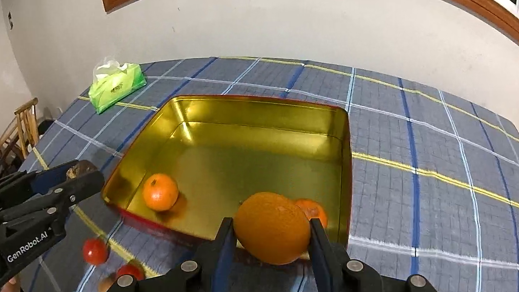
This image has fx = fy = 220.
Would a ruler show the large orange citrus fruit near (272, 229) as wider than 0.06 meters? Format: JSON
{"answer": false}
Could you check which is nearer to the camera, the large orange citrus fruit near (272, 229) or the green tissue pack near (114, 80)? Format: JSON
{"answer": "large orange citrus fruit"}
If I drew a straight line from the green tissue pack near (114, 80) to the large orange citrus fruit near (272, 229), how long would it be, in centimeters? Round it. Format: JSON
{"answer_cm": 47}
